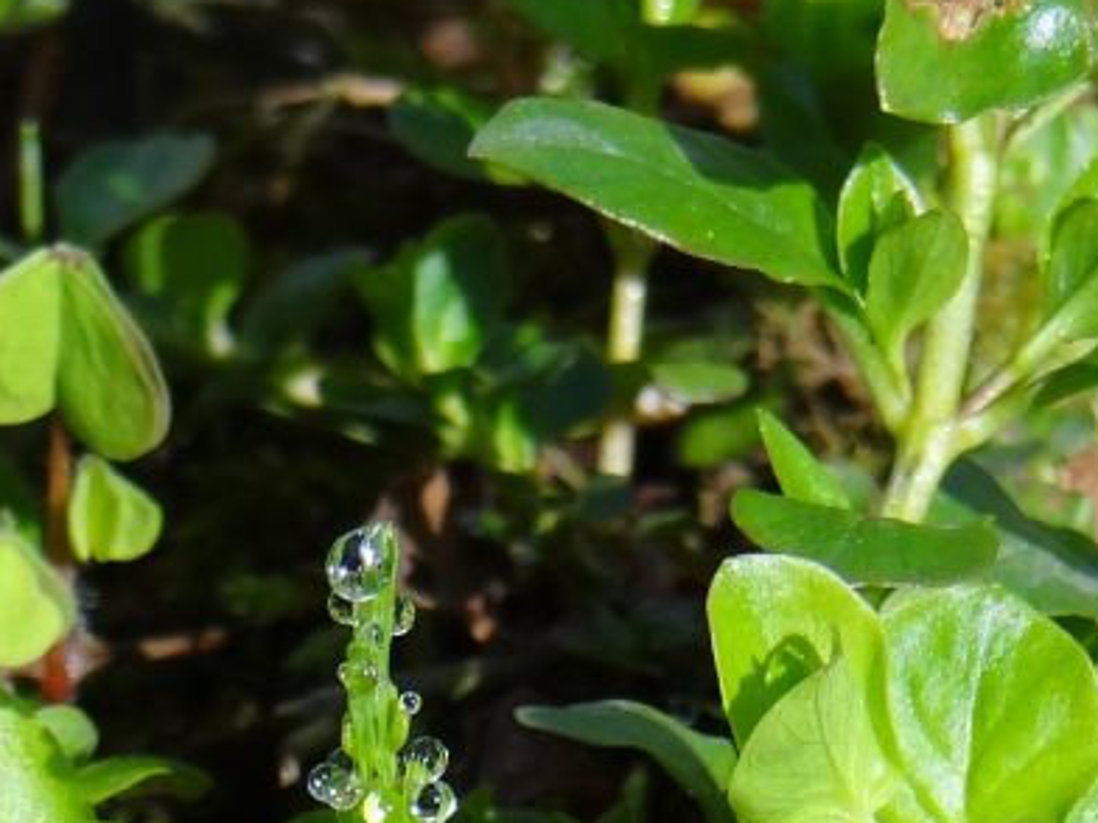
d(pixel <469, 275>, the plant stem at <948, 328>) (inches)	2
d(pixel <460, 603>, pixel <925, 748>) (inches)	3
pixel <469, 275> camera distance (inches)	9
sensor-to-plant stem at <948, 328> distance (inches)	7
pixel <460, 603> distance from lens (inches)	9
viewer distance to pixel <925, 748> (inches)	6
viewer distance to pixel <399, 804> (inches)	6
